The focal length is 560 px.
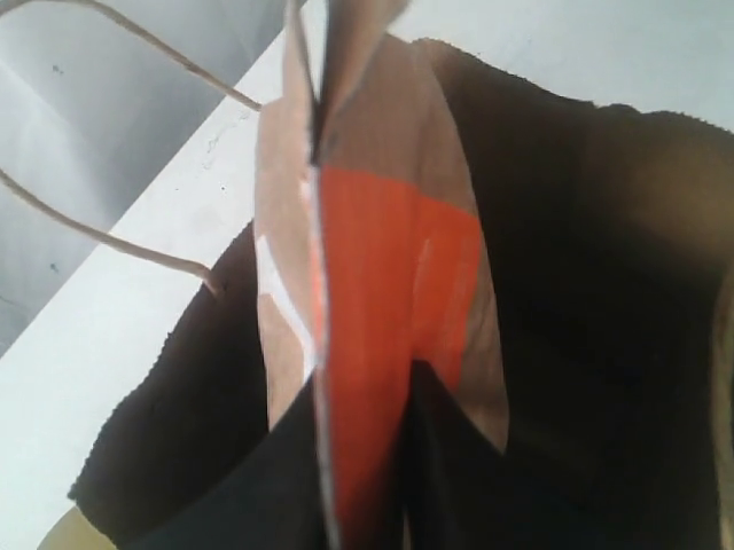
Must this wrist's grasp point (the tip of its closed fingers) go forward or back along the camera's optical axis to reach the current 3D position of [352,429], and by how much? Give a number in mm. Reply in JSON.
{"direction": "back", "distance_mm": 38}

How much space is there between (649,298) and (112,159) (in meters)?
0.541

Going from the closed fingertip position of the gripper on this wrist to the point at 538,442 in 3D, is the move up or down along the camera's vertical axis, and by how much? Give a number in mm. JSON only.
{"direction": "down", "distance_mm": 88}

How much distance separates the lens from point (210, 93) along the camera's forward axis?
70.2 centimetres

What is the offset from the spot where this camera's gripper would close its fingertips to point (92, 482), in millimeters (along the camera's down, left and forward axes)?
(34, 79, 42)

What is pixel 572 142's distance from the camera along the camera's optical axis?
0.223 meters

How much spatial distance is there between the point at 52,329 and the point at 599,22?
0.615 metres

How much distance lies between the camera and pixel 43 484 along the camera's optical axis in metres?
0.447

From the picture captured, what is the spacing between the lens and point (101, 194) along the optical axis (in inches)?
24.16

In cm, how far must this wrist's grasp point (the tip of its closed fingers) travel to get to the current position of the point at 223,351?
10.9

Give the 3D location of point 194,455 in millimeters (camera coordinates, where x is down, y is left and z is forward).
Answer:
(70, 58, 193)

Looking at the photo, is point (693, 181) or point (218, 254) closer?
point (693, 181)

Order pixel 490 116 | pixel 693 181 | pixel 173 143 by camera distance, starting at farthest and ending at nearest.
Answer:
pixel 173 143 > pixel 490 116 > pixel 693 181

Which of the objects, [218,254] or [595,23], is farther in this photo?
[595,23]

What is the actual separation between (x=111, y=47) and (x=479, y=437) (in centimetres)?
59.0

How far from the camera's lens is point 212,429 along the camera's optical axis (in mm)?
204

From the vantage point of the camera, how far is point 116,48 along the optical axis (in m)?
0.564

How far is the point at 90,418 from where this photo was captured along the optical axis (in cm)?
46.8

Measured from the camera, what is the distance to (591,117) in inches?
8.19

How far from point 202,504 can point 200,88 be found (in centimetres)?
67.9

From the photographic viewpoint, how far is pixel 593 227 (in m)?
0.261

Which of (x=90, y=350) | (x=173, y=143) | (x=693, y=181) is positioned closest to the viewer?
(x=693, y=181)

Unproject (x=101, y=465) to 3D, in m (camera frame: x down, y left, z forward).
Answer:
(0.063, 0.077, 0.166)

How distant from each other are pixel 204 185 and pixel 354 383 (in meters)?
0.505

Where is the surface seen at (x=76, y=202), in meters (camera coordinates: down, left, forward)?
(-0.049, 0.300, 0.590)

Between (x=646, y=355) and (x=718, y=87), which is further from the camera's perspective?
(x=718, y=87)

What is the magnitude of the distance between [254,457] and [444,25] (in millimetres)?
623
